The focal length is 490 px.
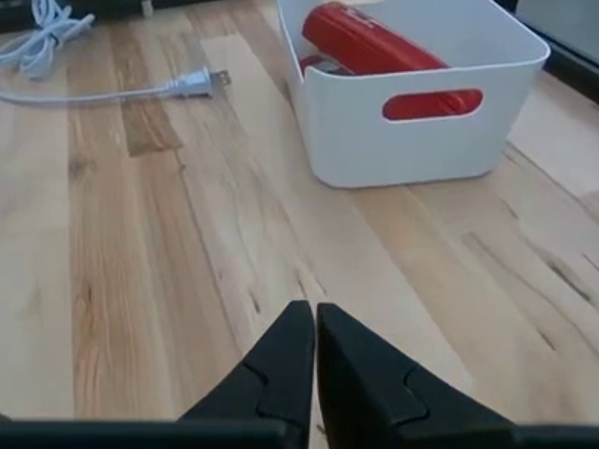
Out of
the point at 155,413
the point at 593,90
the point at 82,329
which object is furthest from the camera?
the point at 593,90

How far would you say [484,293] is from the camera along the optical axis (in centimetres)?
26.4

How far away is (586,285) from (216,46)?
1.264 ft

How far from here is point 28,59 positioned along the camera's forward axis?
1.421 ft

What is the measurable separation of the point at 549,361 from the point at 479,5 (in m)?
0.25

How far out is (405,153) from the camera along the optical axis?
1.014 ft

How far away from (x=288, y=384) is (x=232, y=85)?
394 millimetres

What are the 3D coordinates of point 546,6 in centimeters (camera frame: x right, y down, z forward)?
(143.9, -126.9, 301.9)

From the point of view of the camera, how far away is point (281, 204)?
12.43 inches

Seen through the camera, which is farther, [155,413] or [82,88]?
[82,88]

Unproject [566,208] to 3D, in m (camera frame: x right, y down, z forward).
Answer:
(0.163, -0.009, 0.313)

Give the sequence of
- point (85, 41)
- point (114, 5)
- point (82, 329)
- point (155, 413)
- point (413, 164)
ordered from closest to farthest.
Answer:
1. point (155, 413)
2. point (82, 329)
3. point (413, 164)
4. point (85, 41)
5. point (114, 5)

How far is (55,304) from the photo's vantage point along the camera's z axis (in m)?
0.26

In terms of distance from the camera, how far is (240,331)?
0.24 meters

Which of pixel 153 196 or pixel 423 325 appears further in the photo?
pixel 153 196

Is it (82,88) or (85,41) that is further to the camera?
(85,41)

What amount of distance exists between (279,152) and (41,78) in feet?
0.83

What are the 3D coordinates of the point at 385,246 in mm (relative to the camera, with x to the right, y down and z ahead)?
(49, 13, 288)

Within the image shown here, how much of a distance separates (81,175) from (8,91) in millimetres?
161

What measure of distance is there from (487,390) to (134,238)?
20.6cm

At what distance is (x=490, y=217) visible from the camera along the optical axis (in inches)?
12.10

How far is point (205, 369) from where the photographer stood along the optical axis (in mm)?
228

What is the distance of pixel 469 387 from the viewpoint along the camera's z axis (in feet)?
0.73
